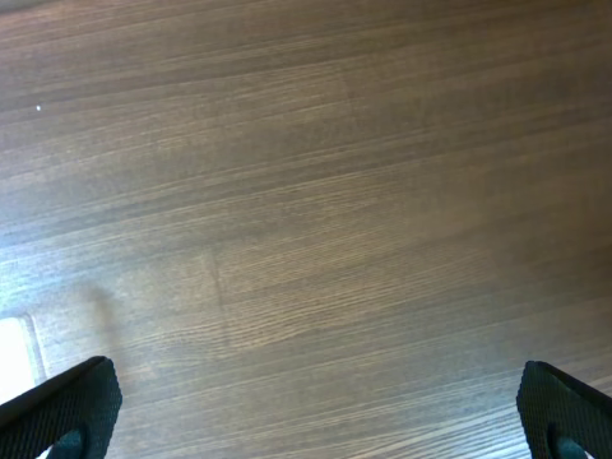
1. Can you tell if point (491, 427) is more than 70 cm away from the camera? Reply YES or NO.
NO
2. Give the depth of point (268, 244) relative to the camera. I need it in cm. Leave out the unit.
39.7
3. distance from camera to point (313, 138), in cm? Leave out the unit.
40.9
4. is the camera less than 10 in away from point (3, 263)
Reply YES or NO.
NO
